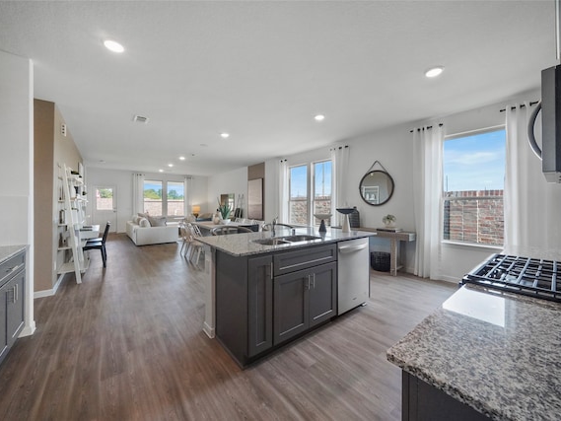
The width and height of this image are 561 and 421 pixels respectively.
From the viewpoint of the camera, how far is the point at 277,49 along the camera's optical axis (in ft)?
6.90

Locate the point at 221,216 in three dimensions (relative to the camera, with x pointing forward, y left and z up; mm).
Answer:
(7628, 1896, -194)

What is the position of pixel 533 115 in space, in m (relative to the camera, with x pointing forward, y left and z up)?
(0.89, -0.94, 0.35)

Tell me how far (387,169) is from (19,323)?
5.12 meters

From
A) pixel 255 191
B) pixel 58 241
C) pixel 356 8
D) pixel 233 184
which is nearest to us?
pixel 356 8

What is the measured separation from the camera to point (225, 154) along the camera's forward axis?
6.41 m

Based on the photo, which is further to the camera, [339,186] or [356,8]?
[339,186]

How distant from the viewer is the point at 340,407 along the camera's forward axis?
1460 millimetres

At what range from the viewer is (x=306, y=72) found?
247 centimetres

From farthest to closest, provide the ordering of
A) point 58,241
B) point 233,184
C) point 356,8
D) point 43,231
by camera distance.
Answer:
point 233,184 → point 58,241 → point 43,231 → point 356,8

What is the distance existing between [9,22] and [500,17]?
363 cm

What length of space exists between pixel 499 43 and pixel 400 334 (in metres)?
2.67

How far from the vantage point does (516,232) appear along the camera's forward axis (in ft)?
9.84

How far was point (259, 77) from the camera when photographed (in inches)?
101

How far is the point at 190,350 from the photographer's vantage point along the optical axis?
2.00 m

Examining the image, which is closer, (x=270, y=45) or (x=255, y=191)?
(x=270, y=45)

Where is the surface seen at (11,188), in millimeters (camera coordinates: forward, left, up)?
(2113, 2399, 192)

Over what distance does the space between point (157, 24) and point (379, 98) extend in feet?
8.34

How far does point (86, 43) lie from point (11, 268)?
1904 mm

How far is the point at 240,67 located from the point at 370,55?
124 centimetres

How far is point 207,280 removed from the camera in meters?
2.24

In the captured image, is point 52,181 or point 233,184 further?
point 233,184

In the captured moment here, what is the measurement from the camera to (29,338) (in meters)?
2.13
